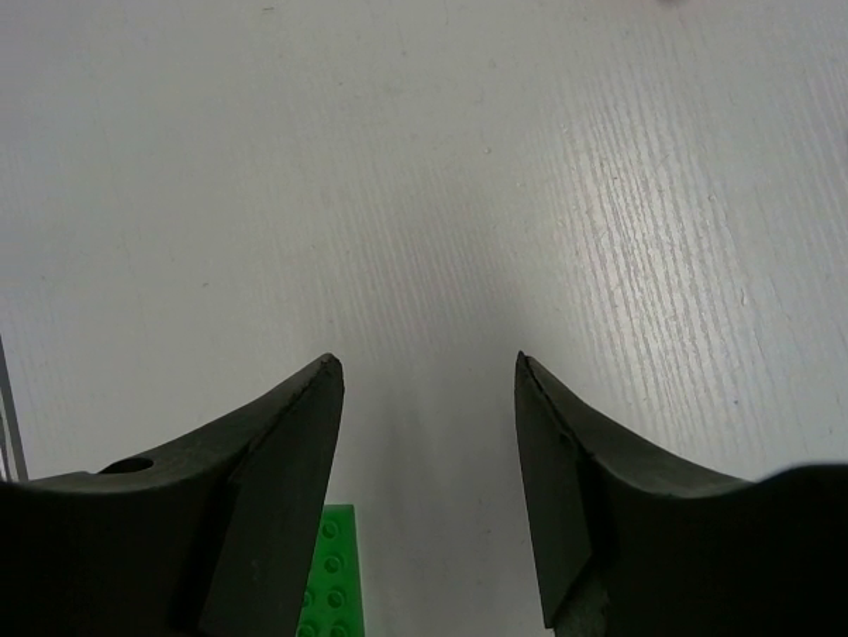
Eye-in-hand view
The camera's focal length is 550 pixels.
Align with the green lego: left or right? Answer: In this image, the green lego sits on the gripper's left.
